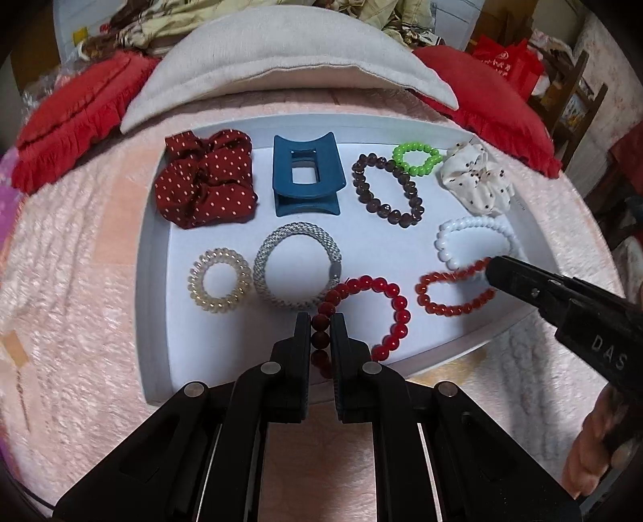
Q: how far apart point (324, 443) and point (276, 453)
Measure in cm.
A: I get 2.8 cm.
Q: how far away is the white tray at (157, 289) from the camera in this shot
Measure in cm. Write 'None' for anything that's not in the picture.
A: I'd say 13.1 cm.
